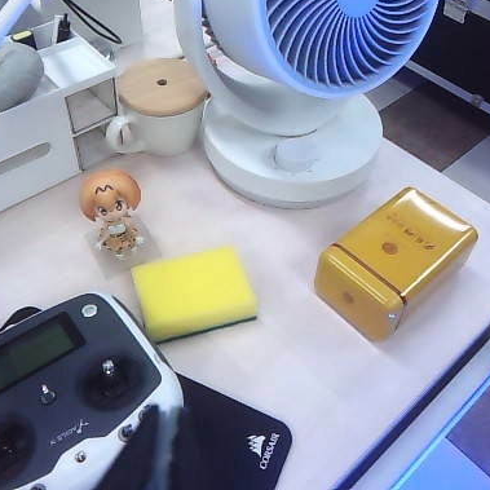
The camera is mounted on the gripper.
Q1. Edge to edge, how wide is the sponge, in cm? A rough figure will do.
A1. around 10 cm

